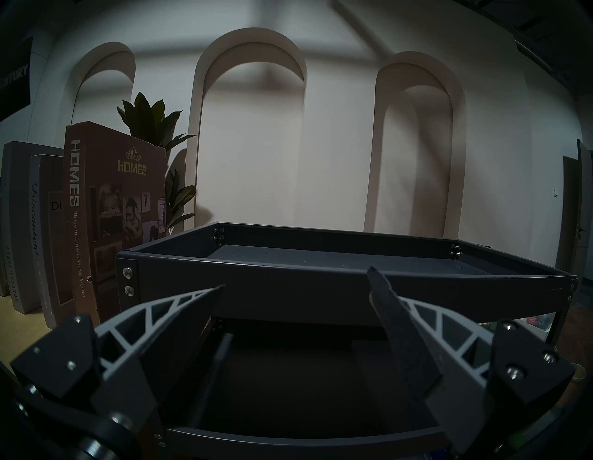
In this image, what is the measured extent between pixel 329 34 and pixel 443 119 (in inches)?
45.43

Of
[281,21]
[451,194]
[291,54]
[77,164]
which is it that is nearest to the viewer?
[77,164]

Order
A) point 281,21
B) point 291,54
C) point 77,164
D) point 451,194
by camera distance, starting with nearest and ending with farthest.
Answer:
point 77,164 → point 281,21 → point 291,54 → point 451,194

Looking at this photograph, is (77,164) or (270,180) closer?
(77,164)

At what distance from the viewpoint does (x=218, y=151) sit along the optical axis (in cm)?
169.7

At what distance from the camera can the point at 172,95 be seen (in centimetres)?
144.4

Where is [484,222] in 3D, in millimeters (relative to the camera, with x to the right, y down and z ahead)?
(1561, -74, 1643)

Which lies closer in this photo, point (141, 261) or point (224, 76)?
point (141, 261)

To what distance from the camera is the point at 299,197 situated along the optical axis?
1.571 meters

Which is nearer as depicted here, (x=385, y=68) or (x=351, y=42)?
(x=351, y=42)

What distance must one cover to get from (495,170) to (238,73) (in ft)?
7.260

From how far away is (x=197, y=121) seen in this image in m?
1.609

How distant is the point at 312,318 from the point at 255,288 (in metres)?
0.062

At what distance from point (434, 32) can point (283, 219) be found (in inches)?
78.37

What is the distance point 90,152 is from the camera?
8.21 inches

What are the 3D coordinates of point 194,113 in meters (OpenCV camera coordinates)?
(-0.719, -0.853, 1.544)

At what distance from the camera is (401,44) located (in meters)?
1.454

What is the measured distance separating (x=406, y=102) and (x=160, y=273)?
2.130 m

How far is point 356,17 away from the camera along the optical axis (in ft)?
4.650

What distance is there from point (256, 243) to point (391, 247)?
0.342 m

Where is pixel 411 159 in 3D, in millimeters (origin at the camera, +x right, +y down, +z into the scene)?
(959, -585, 1757)

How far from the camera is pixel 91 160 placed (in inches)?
8.33

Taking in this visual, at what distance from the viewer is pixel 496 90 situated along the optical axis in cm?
151.2
